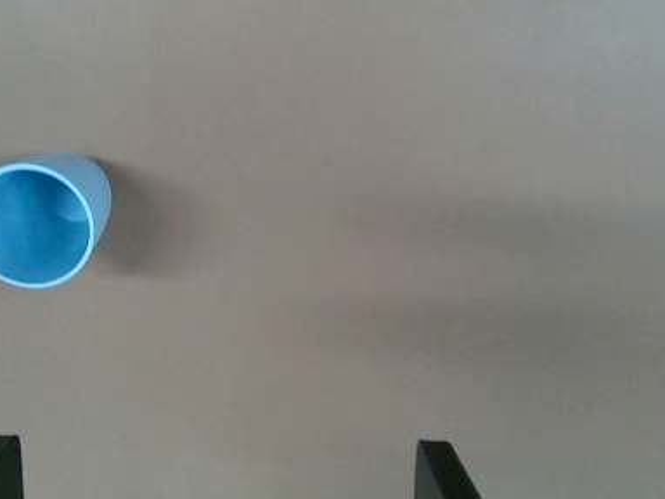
Give the pixel coordinates of the cup. Answer: (35,224)
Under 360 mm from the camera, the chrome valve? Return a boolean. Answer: I don't see a chrome valve.
Along the viewing direction, how far away is the point at (40,257) (millimetres)? Answer: 452 mm
